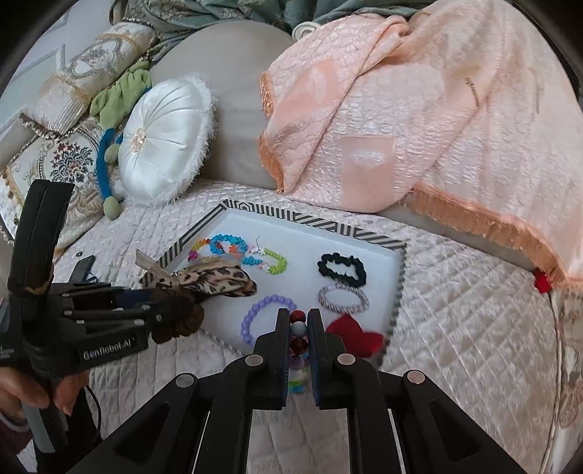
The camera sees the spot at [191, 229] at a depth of 34.9 centimeters.
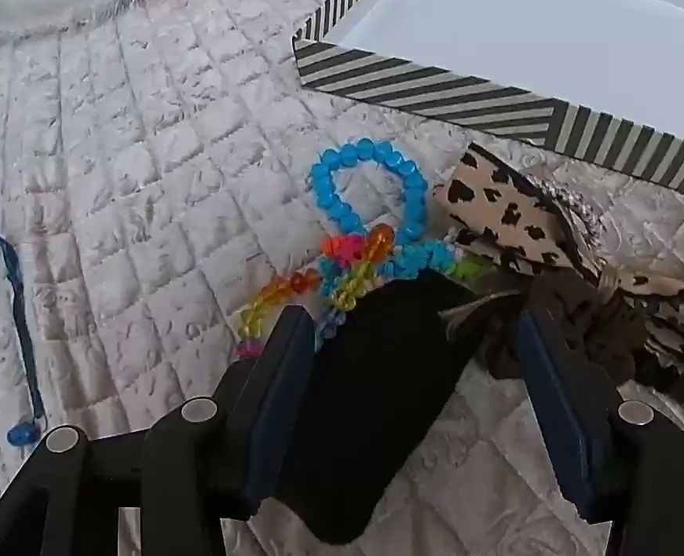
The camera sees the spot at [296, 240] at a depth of 22.5 centimeters.
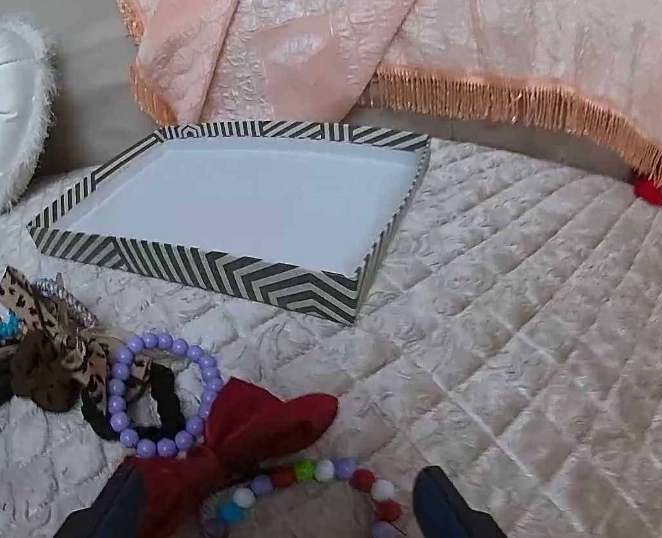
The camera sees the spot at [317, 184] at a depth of 36.0 centimeters.
